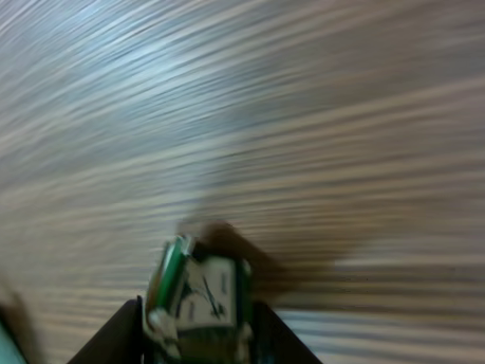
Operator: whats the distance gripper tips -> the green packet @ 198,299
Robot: 1.8 cm
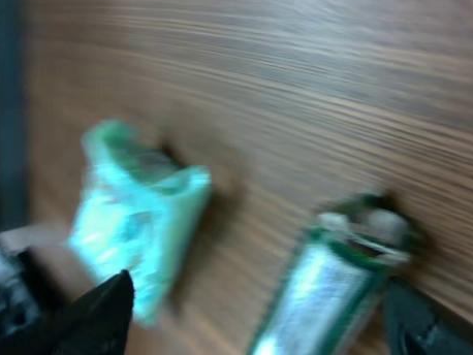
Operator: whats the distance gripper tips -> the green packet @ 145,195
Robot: 8.5 cm
